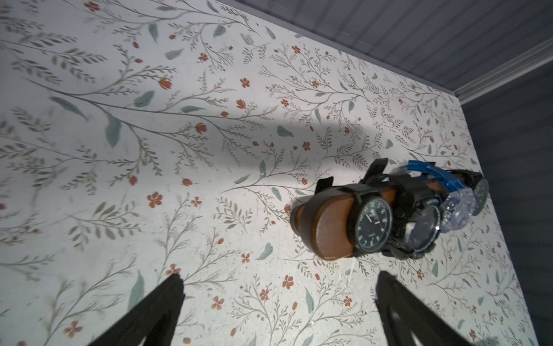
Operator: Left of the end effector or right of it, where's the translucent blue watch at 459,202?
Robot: The translucent blue watch at 459,202? right.
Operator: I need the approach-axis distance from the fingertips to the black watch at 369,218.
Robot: Approx. 4.8 cm.
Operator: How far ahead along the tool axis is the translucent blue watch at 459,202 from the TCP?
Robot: Looks like 7.9 cm.
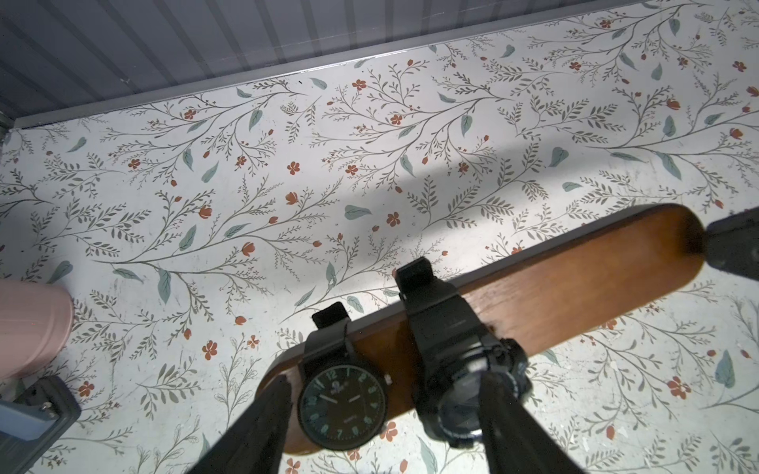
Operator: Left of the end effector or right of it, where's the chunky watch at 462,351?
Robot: The chunky watch at 462,351? right.
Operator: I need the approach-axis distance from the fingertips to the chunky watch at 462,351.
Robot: Approx. 1.5 cm.
